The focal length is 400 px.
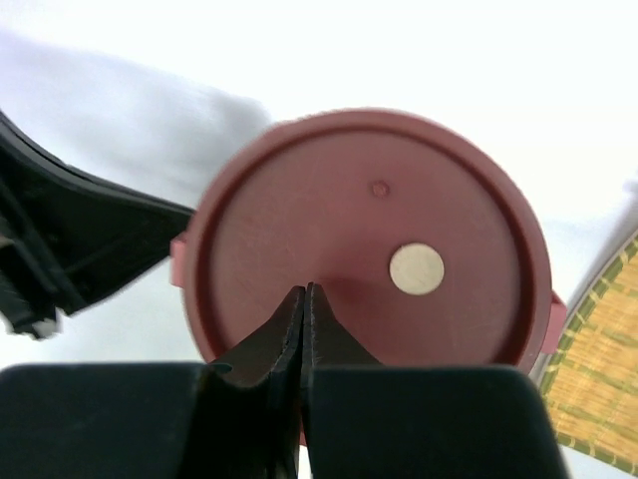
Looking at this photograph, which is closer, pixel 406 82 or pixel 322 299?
pixel 322 299

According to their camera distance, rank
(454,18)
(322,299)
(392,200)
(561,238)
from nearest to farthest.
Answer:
(322,299), (392,200), (454,18), (561,238)

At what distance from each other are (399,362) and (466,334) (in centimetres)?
2.8

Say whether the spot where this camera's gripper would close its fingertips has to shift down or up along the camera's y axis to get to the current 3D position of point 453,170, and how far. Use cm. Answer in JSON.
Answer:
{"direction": "up", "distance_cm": 4.5}

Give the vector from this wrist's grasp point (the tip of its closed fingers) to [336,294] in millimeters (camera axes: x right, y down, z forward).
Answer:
(11, 1, 7)

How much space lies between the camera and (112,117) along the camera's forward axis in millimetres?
325

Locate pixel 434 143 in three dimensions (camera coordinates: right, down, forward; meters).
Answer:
(0.039, -0.034, 0.136)

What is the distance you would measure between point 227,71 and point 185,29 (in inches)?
1.78

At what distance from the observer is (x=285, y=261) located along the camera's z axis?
0.522 feet

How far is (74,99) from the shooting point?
327mm

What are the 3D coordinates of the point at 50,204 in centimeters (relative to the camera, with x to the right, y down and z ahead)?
(-12.4, -1.8, 17.9)

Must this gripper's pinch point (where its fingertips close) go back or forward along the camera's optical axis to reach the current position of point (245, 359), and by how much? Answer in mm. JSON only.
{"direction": "back", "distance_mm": 70}

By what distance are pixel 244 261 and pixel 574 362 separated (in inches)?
11.01

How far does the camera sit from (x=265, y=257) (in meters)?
0.161

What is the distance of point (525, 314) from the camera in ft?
0.460

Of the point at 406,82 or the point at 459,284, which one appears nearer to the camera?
the point at 459,284

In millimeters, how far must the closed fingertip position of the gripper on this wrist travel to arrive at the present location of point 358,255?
24

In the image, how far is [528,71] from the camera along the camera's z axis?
0.890 feet

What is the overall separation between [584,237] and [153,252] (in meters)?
0.298

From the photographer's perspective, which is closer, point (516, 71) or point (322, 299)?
point (322, 299)

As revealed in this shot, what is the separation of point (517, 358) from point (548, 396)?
8.45 inches

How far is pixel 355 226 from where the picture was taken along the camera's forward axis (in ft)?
0.497

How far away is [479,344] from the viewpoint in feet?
0.483

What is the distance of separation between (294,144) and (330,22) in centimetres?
18.3

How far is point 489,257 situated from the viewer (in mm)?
143

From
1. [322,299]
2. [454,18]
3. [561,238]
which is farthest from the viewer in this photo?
[561,238]

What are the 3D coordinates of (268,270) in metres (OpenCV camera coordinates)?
(-0.021, 0.012, 0.161)
